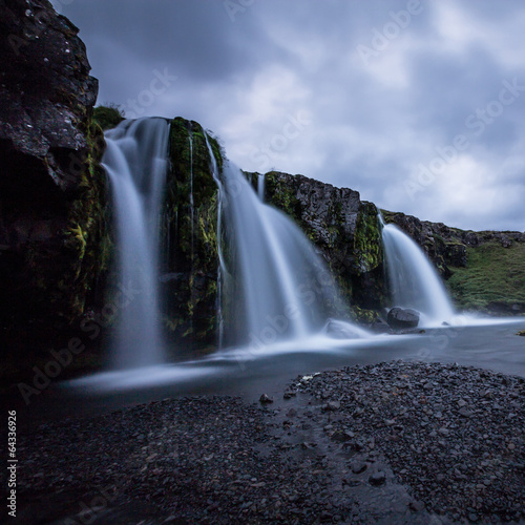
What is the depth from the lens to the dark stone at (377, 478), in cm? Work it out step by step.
Edge pixels: (368, 478), (386, 478)
True span across the line of sight ~ 20.3 cm
Span in pixels = 386 - 368 = 18 px
Focal length ~ 290 px
Distance = focal length * true span / span in pixels = 290 * 20.3 / 18 = 327.1 cm
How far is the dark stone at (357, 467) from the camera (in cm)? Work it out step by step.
Edge pixels: (350, 466), (367, 466)
True span across the line of sight ~ 20.9 cm
Span in pixels = 367 - 350 = 17 px
Distance = focal length * true span / span in pixels = 290 * 20.9 / 17 = 356.5 cm
